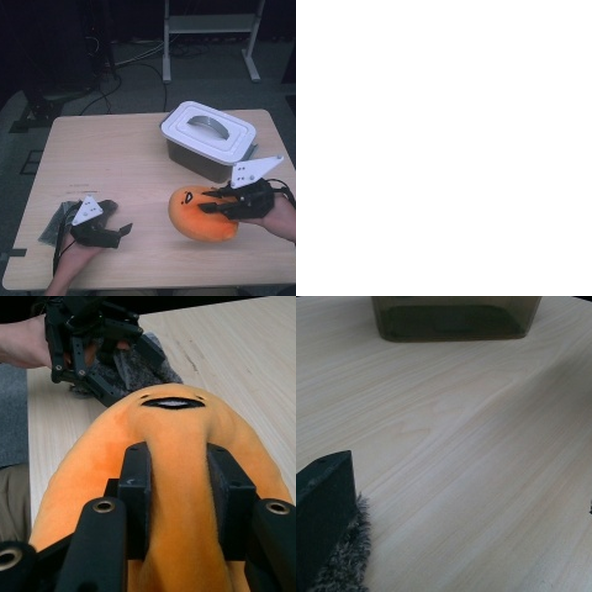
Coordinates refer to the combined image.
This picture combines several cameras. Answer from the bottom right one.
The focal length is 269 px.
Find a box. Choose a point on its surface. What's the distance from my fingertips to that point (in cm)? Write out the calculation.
Where the fingertips would meet: pixel (473, 461), depth ~ 11.4 cm
Box: pixel (454, 317), depth ~ 31.1 cm
Forward = object depth - fingertip depth = 31.1 - 11.4 = 19.7 cm
Right of the fingertips ~ -0.5 cm
Down from the fingertips ~ -15.5 cm
Total distance = sqrt(forward**2 + right**2 + down**2) = sqrt(19.7**2 + (-0.5)**2 + (-15.5)**2) = 25.1 cm
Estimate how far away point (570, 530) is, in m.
0.16
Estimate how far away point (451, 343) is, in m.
0.33
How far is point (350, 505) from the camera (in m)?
0.09
